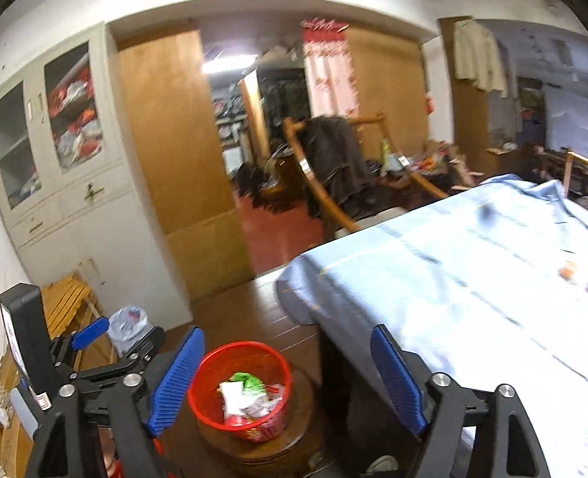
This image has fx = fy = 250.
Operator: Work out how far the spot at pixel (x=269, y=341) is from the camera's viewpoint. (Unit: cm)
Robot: 122.2 centimeters
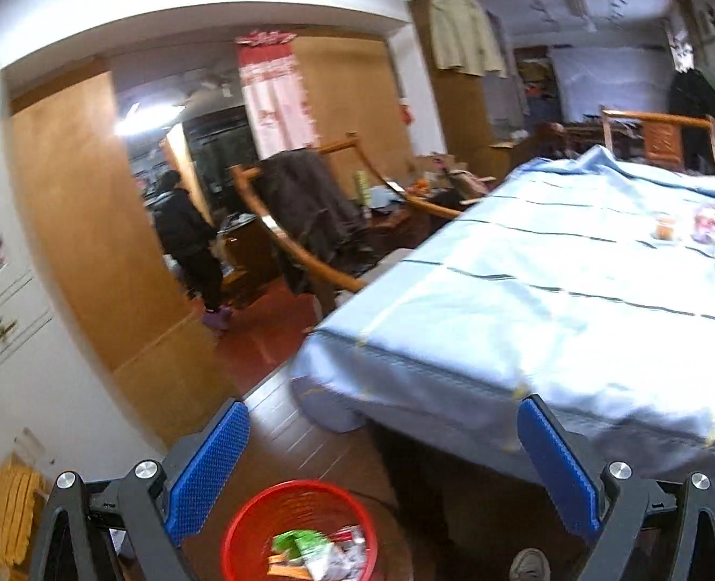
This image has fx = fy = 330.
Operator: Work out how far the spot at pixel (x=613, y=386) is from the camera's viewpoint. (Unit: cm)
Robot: 16.8 centimeters
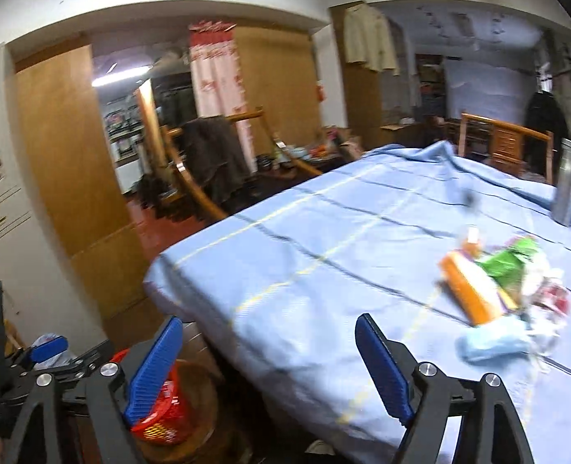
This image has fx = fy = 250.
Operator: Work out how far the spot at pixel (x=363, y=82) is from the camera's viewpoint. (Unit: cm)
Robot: 214.8 centimeters
